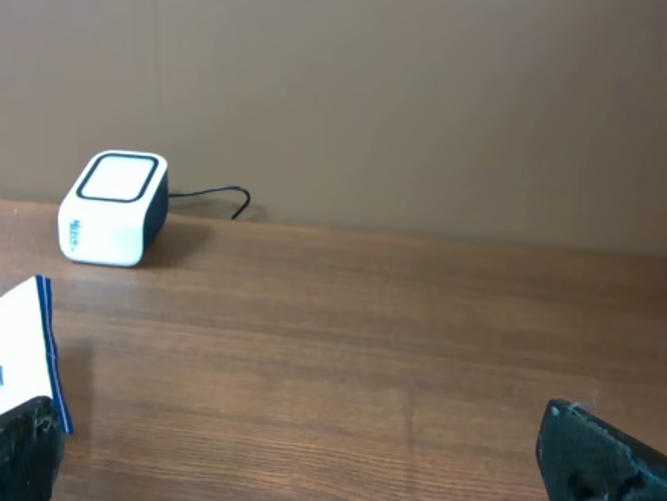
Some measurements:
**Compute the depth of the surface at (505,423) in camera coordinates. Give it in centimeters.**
35.8 centimeters

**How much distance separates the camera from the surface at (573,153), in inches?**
23.2 inches

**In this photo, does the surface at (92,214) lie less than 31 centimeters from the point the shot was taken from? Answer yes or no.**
no

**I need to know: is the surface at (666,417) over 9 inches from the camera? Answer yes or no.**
yes

